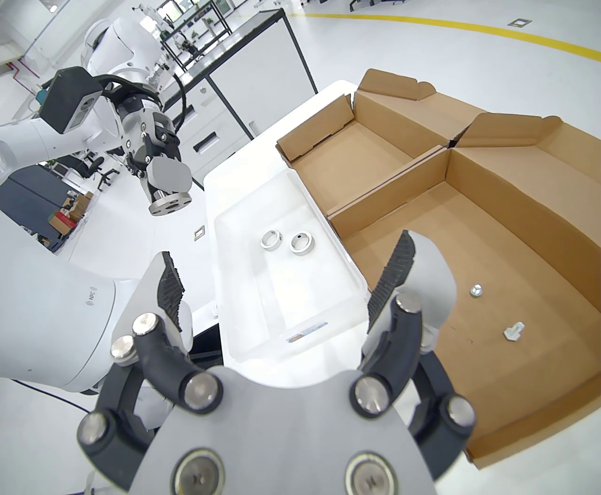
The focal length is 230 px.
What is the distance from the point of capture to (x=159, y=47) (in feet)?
1.094

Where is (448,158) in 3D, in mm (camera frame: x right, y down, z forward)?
(251, -127, 341)

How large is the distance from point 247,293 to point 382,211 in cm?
29.9

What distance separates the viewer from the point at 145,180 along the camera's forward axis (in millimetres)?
298

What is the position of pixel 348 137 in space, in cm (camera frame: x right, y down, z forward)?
(14.5, -25.2, 55.4)

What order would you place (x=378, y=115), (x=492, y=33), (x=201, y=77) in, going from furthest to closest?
(x=492, y=33), (x=201, y=77), (x=378, y=115)

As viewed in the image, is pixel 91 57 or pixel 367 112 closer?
pixel 91 57

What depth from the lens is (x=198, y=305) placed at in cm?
151.2

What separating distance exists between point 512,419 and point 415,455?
0.281m

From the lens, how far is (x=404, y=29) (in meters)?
2.093

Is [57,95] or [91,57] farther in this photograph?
[91,57]

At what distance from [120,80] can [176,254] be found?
1.902 m

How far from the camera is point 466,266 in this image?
11.51 inches

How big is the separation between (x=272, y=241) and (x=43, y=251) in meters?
0.408

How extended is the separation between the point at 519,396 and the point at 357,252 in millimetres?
258

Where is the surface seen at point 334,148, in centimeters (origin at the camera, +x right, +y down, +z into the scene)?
(11.1, -22.6, 55.9)

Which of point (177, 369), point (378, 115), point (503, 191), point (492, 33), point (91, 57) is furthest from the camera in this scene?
point (492, 33)

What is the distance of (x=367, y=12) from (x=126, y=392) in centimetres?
418.8

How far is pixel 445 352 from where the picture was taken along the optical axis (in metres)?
0.257

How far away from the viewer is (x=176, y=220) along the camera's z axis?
7.571ft

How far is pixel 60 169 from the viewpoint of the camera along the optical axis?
3.911 meters

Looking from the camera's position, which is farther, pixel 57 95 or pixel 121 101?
pixel 121 101

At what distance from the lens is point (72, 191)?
150.21 inches
